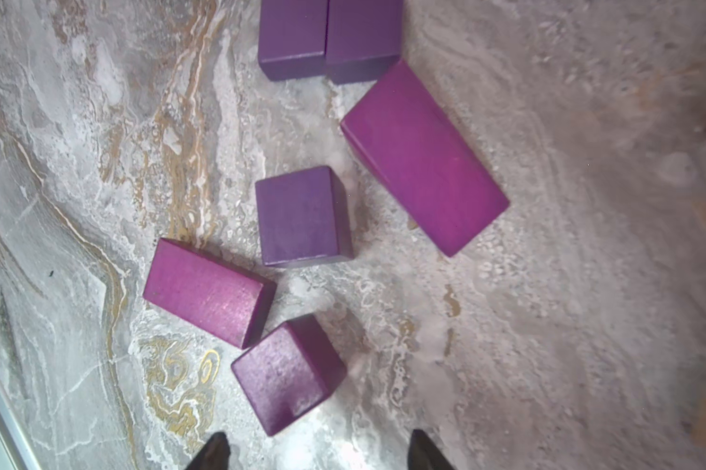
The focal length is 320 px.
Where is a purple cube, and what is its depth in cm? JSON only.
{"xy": [287, 372], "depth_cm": 11.4}
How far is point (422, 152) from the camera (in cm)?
11.4
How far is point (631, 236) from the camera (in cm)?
10.9
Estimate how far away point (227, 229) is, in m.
0.157
